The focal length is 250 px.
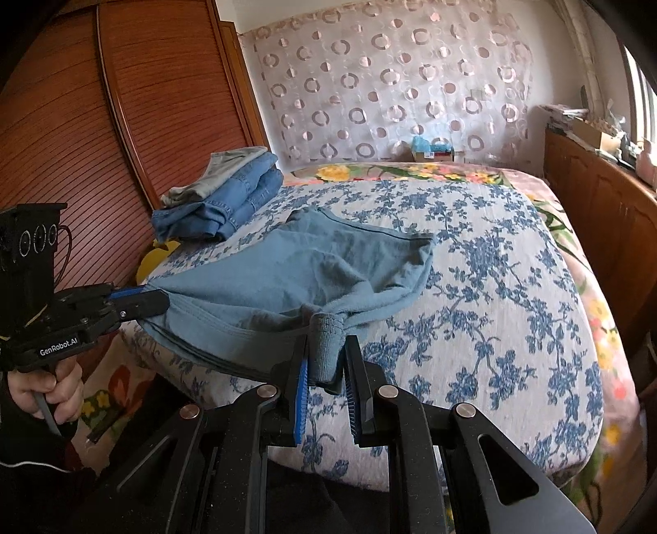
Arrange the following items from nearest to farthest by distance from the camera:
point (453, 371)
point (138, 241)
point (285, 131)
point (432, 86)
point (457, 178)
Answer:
point (453, 371), point (138, 241), point (457, 178), point (432, 86), point (285, 131)

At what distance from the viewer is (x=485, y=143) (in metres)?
1.499

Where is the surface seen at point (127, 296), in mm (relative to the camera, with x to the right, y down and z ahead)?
(-138, 7, 147)

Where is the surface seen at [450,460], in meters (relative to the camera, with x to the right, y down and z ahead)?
(0.039, 0.054, 0.061)

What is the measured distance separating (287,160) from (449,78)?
163.3 centimetres

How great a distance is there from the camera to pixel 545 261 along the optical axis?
24.0 centimetres

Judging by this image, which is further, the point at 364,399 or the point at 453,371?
the point at 453,371

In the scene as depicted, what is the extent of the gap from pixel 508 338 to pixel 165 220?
56.6 centimetres

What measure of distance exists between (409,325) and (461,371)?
0.068 metres

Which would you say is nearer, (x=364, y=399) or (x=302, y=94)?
(x=364, y=399)

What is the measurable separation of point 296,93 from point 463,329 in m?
2.309

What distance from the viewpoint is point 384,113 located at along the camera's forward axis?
168.4 cm

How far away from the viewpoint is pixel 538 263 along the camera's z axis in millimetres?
240

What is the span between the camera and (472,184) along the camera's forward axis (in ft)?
1.410

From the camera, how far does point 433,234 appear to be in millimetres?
304

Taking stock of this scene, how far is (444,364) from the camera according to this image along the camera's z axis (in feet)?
0.637

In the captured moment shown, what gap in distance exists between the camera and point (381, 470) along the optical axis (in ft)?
0.482
